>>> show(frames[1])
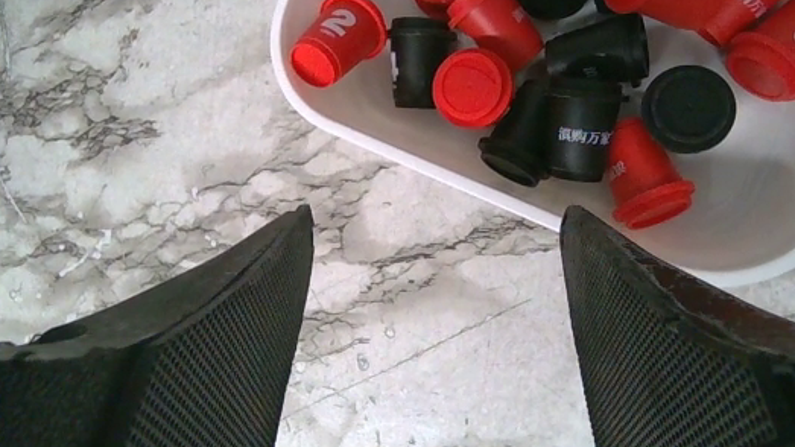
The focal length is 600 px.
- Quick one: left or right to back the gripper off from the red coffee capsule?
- left
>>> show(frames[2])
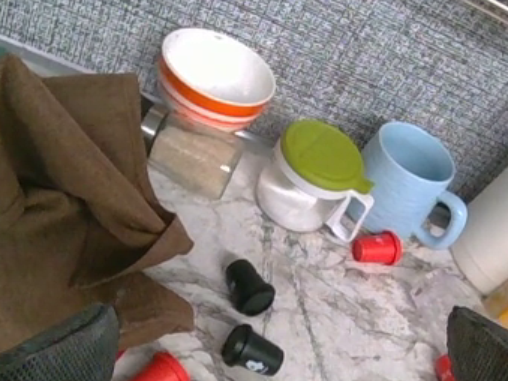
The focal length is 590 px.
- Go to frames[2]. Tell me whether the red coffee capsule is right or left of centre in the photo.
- left
